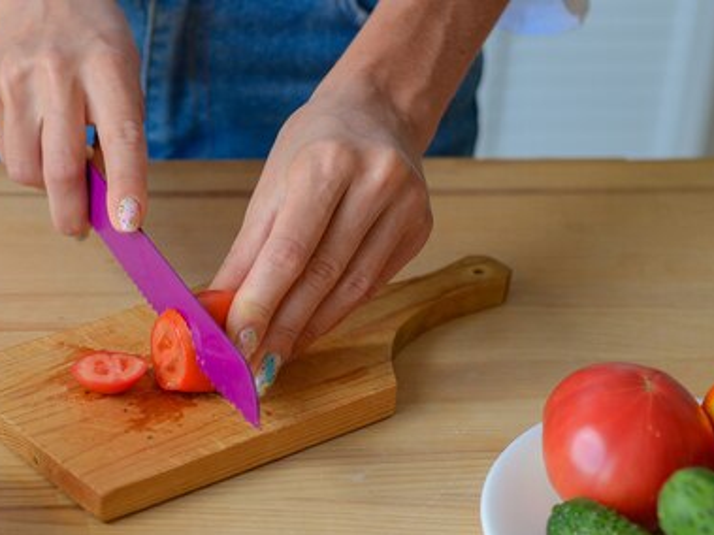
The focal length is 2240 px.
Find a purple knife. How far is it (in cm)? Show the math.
Location: (178, 300)
Opposite edges: (89, 164), (259, 424)
Size in pixels = √((259 - 89)² + (424 - 164)²) = 311 px
True size ≈ 15.3 cm
Distance from the camera = focal length · true size / size in pixels = 2240 · 15.3 / 311 = 110.2 cm
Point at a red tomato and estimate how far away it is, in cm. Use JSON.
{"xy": [622, 436], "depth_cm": 99.6}
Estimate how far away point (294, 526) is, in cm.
105.0
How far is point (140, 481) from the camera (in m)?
1.04
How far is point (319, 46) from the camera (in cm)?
143.5
